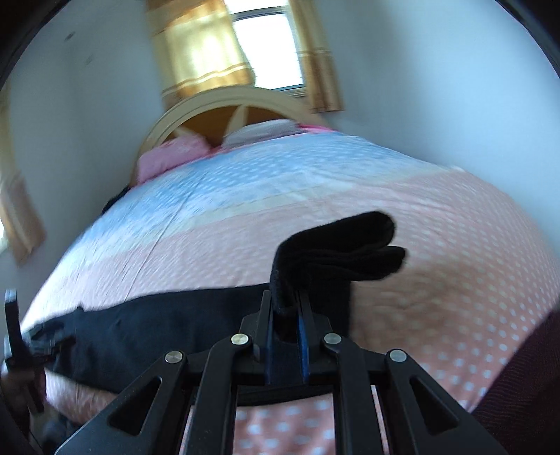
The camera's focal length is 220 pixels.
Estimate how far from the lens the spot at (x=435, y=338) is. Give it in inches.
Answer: It's roughly 5.9 in from the lens.
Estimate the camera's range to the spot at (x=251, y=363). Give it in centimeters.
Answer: Roughly 6.8 cm from the viewpoint.
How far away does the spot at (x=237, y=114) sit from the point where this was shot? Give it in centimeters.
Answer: Close to 159.2 cm.
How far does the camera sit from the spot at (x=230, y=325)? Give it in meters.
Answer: 0.202 m from the camera.
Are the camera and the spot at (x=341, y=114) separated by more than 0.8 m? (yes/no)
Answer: Yes
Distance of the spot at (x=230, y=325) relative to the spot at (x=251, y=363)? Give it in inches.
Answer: Around 5.7 in, point to point.
